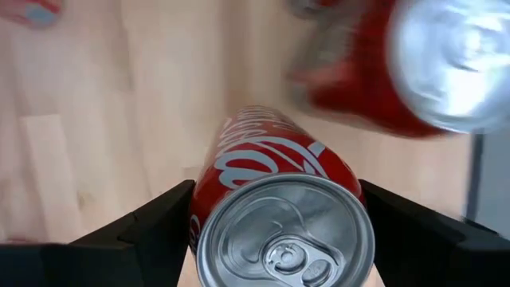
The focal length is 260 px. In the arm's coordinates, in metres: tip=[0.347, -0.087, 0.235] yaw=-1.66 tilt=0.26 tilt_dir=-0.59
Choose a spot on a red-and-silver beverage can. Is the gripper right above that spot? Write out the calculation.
Red-and-silver beverage can: pixel (282, 233)
Spot straight below the gripper: (279, 189)
Offset right in the picture ≈ -0.007 m
Offset up in the picture ≈ -0.004 m
Picture right, in the arm's axes = (cos(yaw), sin(yaw)) = (cos(-1.66), sin(-1.66)) = (-0.089, -0.996)
Picture up, in the arm's axes = (-sin(yaw), cos(yaw)) = (0.996, -0.089)
Move = offset right * picture right + offset up * picture up = -0.007 * (-0.089, -0.996) + (-0.004) * (0.996, -0.089) = (-0.003, 0.007) m
Target = tip + move = (0.347, -0.087) + (-0.003, 0.007) = (0.344, -0.080) m
Length of the move = sqrt((-0.003)^2 + 0.007^2) = 0.008 m
Lined up (within 0.02 m)? 0.008 < 0.02, so yes
